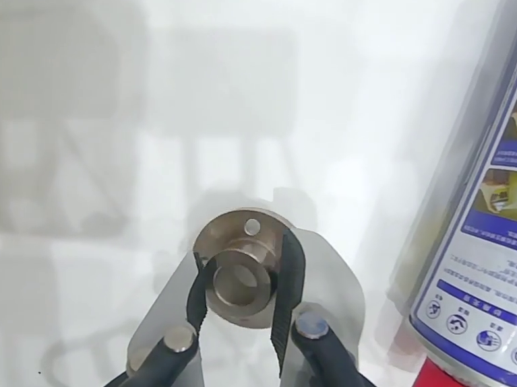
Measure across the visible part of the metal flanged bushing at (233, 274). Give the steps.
Actual span ≈ 4.3 cm
Opposite edges: (226, 320), (244, 209)
Span in the image = √((244 - 226)² + (320 - 209)²) = 112 px
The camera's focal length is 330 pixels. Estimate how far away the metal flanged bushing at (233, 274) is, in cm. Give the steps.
Distance from the camera = focal length · actual span / span in the image = 330 · 4.3 / 112 = 12.7 cm
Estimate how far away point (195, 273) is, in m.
0.110
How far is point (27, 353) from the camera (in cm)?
17.8
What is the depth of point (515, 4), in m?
0.136
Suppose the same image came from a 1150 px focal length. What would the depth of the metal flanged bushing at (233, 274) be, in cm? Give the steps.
Distance from the camera = focal length · actual span / span in the image = 1150 · 4.3 / 112 = 44.2 cm
